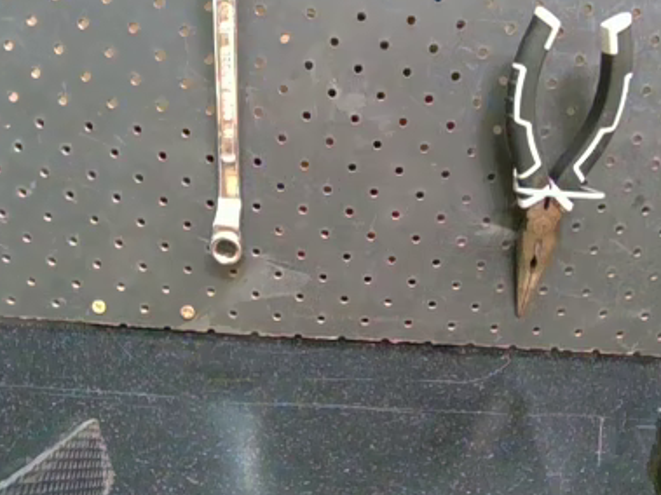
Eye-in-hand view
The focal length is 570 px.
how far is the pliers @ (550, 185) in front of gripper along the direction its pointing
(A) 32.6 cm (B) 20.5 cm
(B)

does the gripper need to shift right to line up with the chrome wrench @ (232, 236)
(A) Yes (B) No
(B)

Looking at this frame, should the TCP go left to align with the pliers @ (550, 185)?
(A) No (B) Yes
(A)

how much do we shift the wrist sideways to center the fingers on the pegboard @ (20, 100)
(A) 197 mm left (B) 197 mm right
(A)

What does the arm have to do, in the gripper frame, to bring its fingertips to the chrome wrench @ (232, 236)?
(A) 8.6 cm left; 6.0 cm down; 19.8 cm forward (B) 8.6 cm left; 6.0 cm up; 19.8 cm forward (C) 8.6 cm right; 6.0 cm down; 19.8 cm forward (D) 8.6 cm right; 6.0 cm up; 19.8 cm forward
(A)

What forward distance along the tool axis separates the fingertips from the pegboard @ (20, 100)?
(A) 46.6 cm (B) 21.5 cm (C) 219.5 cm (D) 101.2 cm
(B)

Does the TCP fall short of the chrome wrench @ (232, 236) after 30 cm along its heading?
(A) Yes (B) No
(B)

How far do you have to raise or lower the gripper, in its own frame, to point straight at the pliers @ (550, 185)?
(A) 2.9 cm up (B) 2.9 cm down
(B)

